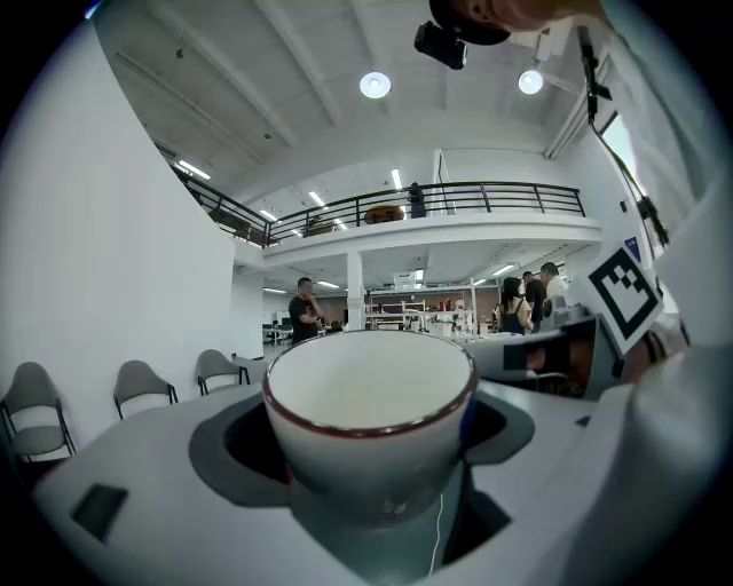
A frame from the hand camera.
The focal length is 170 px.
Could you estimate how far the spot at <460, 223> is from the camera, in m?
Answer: ~2.760 m
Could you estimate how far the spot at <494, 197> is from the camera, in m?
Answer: ~2.907 m
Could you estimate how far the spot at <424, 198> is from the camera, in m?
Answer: ~3.463 m
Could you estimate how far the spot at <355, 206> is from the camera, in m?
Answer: ~3.727 m
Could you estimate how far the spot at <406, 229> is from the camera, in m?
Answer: ~3.010 m
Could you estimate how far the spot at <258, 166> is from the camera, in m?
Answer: ~4.216 m
